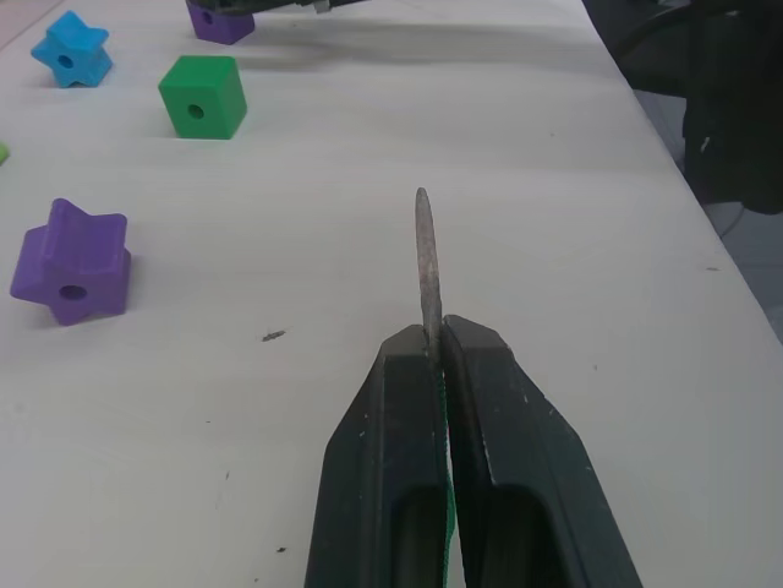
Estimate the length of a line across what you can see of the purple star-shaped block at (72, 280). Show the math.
Actual size: about 3.7 cm
Endpoints: (61, 323), (90, 214)
Apparent size = sqrt((90 - 61)^2 + (323 - 214)^2) = 113 px
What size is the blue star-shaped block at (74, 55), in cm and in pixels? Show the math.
Actual size: about 3.8 cm
Endpoints: (56, 81), (94, 27)
Apparent size = sqrt((94 - 56)^2 + (81 - 27)^2) = 66 px
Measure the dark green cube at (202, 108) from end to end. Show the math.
Actual size: about 3.9 cm
Endpoints: (202, 55), (202, 139)
Apparent size = 139 - 55 = 84 px
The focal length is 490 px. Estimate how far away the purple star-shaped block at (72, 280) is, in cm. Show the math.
Distance = focal length * actual size / apparent size = 490 * 3.7 / 113 = 16.0 cm
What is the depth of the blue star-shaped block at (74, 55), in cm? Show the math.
Distance = focal length * actual size / apparent size = 490 * 3.8 / 66 = 28.2 cm
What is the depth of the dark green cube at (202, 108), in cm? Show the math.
Distance = focal length * actual size / apparent size = 490 * 3.9 / 84 = 22.8 cm
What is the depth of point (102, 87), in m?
0.278
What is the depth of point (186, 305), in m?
0.167
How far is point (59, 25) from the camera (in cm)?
26.0
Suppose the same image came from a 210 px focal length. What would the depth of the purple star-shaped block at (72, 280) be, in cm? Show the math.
Distance = focal length * actual size / apparent size = 210 * 3.7 / 113 = 6.9 cm
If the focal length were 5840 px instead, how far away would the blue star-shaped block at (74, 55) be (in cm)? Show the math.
Distance = focal length * actual size / apparent size = 5840 * 3.8 / 66 = 336.2 cm
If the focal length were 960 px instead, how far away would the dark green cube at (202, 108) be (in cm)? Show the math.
Distance = focal length * actual size / apparent size = 960 * 3.9 / 84 = 44.6 cm
